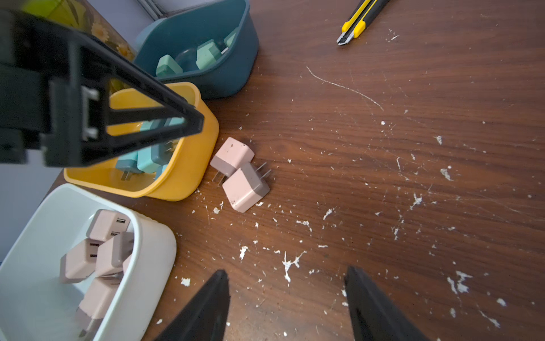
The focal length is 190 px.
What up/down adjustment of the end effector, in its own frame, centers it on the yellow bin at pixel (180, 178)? down 34mm
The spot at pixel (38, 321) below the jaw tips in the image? yes
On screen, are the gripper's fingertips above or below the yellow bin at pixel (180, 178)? below
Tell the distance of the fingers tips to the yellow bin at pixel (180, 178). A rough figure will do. 213mm
